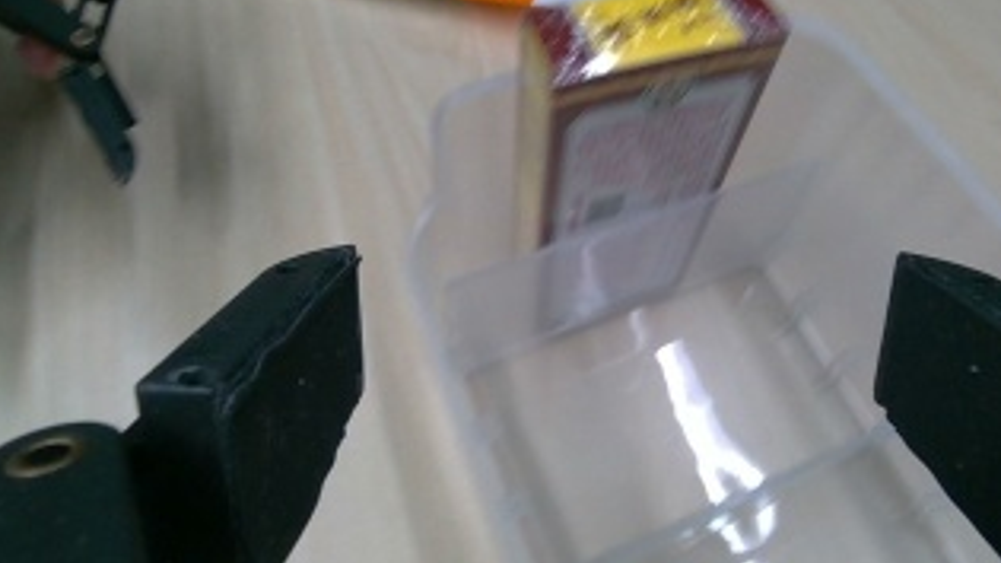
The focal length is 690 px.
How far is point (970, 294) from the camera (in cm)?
8.1
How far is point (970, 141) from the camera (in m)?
0.32
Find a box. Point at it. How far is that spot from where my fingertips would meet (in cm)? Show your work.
Where the fingertips would meet: pixel (606, 275), depth ~ 11.2 cm
Box: pixel (649, 58), depth ~ 15.1 cm
Forward = object depth - fingertip depth = 15.1 - 11.2 = 3.9 cm
Right of the fingertips ~ 1.3 cm
Down from the fingertips ~ -4.5 cm
Distance = sqrt(forward**2 + right**2 + down**2) = sqrt(3.9**2 + 1.3**2 + (-4.5)**2) = 6.1 cm
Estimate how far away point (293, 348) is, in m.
0.07
